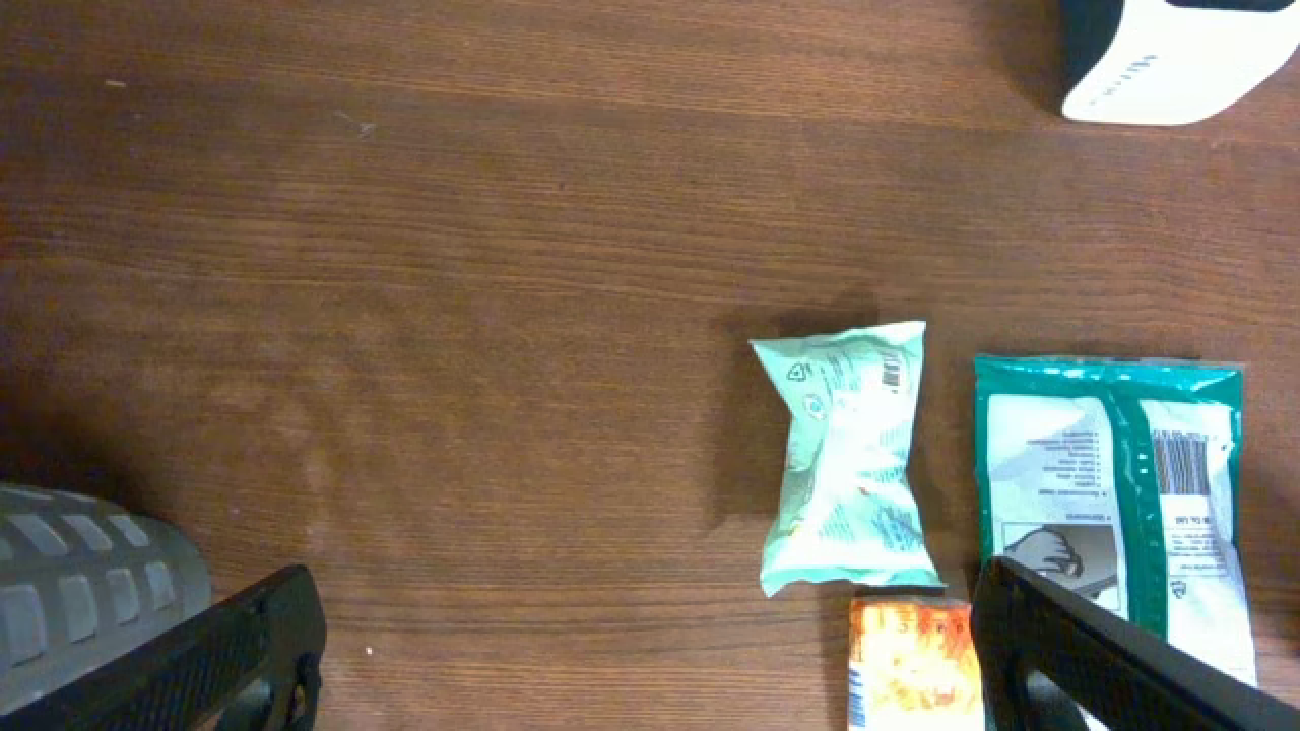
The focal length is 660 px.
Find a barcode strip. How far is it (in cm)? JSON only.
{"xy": [1181, 445], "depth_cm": 32.4}
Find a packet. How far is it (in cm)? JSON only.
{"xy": [846, 376], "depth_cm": 29.4}
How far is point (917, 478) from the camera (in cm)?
32.9
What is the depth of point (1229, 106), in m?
0.371
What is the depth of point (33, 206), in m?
0.322
